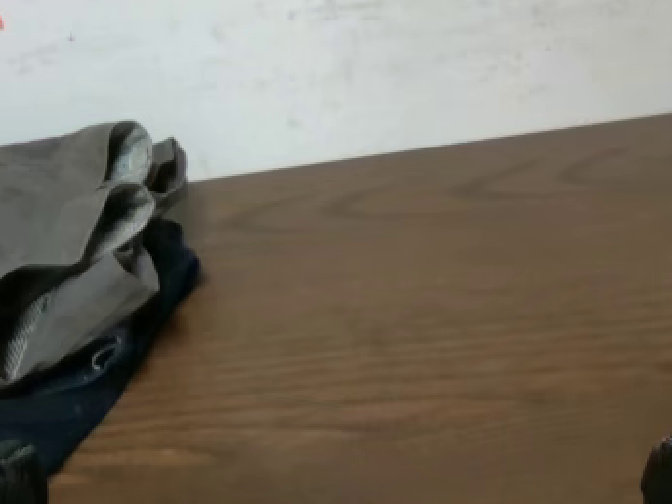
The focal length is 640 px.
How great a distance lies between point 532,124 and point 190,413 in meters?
0.451

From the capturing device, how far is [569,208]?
0.497 meters

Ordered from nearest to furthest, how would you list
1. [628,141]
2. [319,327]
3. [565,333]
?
[565,333] < [319,327] < [628,141]

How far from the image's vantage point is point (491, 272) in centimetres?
43.2

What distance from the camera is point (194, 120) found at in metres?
0.592

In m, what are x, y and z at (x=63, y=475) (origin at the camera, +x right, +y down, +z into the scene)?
(-0.137, 0.112, 0.320)

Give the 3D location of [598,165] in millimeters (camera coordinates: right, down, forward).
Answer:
(233, -77, 556)

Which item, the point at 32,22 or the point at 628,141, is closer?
the point at 32,22

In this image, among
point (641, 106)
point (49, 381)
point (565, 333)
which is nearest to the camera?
point (49, 381)

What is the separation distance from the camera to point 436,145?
0.630 meters

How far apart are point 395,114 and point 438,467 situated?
391 millimetres

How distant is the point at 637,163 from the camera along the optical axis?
551mm

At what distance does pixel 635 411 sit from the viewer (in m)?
0.315

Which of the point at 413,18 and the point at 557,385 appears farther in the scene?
the point at 413,18

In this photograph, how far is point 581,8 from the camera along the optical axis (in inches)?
22.79

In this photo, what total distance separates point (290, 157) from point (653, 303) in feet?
1.179

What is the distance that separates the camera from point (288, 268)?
465 mm

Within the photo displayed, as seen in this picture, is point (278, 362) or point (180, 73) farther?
point (180, 73)

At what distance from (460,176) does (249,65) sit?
215 mm

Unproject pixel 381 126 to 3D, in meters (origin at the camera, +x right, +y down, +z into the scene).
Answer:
(0.045, -0.123, 0.616)

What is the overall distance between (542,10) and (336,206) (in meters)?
0.264

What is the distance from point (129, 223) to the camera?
379 millimetres

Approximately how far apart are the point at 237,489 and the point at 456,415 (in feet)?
0.377
